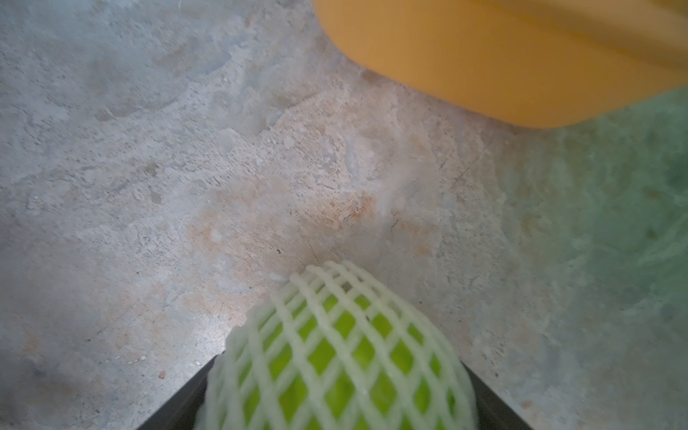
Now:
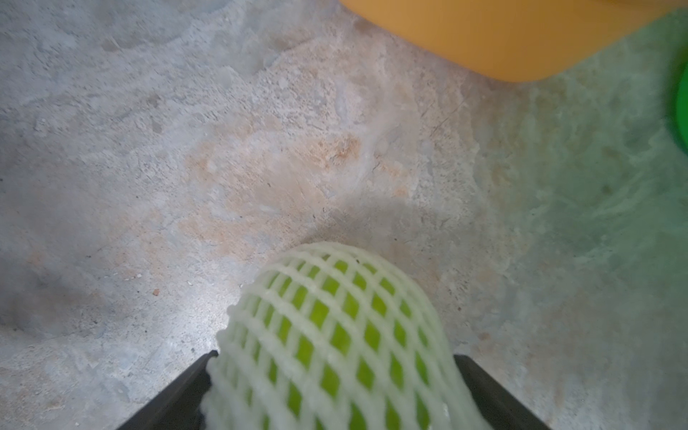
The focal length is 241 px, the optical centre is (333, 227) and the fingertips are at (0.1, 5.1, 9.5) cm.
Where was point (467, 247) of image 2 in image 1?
[500, 306]
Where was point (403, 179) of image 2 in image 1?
[425, 236]
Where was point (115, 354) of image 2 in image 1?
out of view
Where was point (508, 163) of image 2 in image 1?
[539, 211]
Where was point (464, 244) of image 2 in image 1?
[497, 303]
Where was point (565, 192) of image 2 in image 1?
[605, 240]
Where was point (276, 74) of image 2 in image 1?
[281, 133]
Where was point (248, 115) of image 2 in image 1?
[253, 178]
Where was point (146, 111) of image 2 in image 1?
[143, 181]
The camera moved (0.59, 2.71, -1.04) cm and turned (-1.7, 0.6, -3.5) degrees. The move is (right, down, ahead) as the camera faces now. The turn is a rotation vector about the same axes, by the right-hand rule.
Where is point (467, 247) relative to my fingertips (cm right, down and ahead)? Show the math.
In image 1: (500, 306)
Lens distortion: small
Corrected for the turn = (500, 306) rotated by (1.7, -0.6, 3.5) degrees = (490, 307)
Disparity in y = 307 - 247 = 60 px
Pixels from centre = 307 - 227 = 80 px
Depth = (focal length · move down - pixels from centre · move ahead) / disparity = (241 · 2.71 - 80 · (-1.04)) / 60 = (653.11 - (-83.2)) / 60 = 736.31 / 60 = 12.3 cm
Right of the camera = (x - centre x) · depth / focal length = (467 - 333) · 12.3 / 241 = 6.8 cm
Down from the camera = (y - centre y) · depth / focal length = (247 - 227) · 12.3 / 241 = 1.0 cm
Offset = (right, down, depth) - fingertips = (6.8, 1.0, 12.3) - (0.1, 5.1, 9.5) = (6.7, -4.1, 2.8) cm
Between the fingers? no
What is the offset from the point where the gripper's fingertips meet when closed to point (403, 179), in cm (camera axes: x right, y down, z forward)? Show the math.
In image 1: (425, 236)
Lens distortion: small
Corrected for the turn = (425, 236) rotated by (1.7, -0.6, 3.5) degrees = (422, 234)
Disparity in y = 234 - 179 = 55 px
Pixels from centre = 234 - 227 = 7 px
Depth = (focal length · move down - pixels from centre · move ahead) / disparity = (241 · 2.71 - 7 · (-1.04)) / 55 = (653.11 - (-7.28)) / 55 = 660.39 / 55 = 12.0 cm
Right of the camera ≈ 3.5 cm
Down from the camera ≈ -2.2 cm
Offset = (right, down, depth) - fingertips = (3.5, -2.2, 12.0) - (0.1, 5.1, 9.5) = (3.4, -7.3, 2.5) cm
Between the fingers? no
